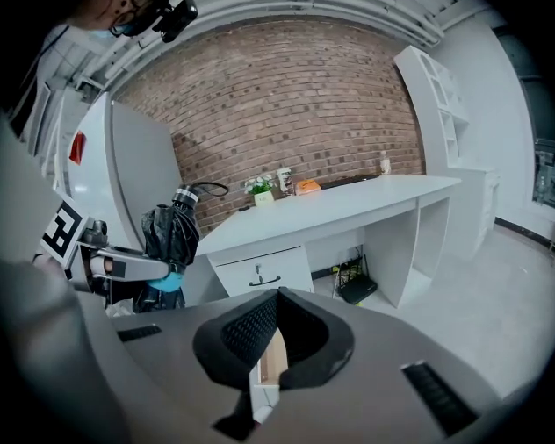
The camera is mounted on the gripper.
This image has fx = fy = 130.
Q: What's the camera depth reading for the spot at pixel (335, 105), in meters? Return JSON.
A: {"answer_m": 0.718}
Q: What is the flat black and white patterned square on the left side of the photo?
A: A square printed marker
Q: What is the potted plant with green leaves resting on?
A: The white desk
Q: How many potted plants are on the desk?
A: There is one potted plant on the desk.
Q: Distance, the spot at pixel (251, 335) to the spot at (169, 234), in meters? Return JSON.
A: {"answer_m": 0.163}
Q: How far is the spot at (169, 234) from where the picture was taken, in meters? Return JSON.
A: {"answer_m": 0.151}
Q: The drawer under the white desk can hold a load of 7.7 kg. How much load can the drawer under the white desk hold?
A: 7.7 kg
